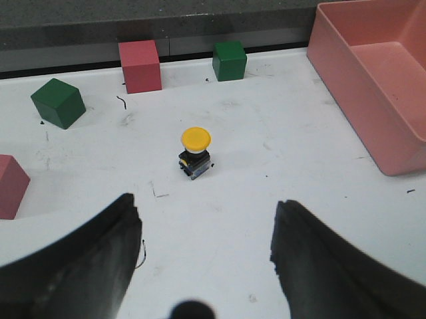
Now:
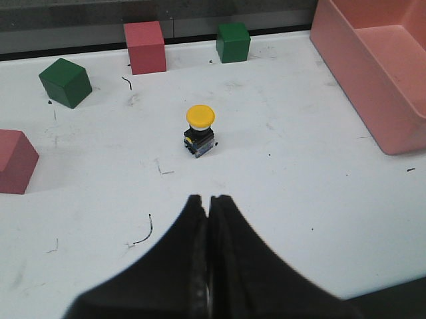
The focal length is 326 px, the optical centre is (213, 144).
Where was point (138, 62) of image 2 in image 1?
[132, 81]
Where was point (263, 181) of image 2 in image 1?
[260, 204]
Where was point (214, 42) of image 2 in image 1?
[210, 59]
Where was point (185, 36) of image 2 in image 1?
[181, 54]
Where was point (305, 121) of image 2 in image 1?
[303, 141]
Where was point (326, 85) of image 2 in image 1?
[324, 103]
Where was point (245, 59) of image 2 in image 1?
[242, 77]
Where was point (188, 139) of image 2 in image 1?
[183, 161]
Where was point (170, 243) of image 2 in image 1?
on the gripper
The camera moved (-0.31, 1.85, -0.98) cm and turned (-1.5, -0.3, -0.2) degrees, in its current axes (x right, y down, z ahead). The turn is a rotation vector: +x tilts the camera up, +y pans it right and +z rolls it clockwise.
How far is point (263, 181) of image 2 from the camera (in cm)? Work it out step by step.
In image 1: (260, 204)
Lens distortion: small
With the camera's turn undone = (260, 204) rotated by (1.5, 0.3, 0.2) degrees = (261, 195)
Parallax in y = 195 − 181 = 14 px
Pixels from centre = 195 − 144 = 51 px
Depth = (focal length × move down − pixels from centre × move ahead) / parallax = (326 × 1.85 − 51 × (-0.98)) / 14 = (603.1 − (-49.98)) / 14 = 653.08 / 14 = 46.6 cm
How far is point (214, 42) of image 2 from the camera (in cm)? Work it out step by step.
In image 1: (210, 59)
Lens distortion: small
With the camera's turn undone = (210, 59) rotated by (1.5, 0.3, 0.2) degrees = (212, 50)
Parallax in y = 50 − 42 = 8 px, too small to triangulate
Estimated depth ≈ 62.8 cm
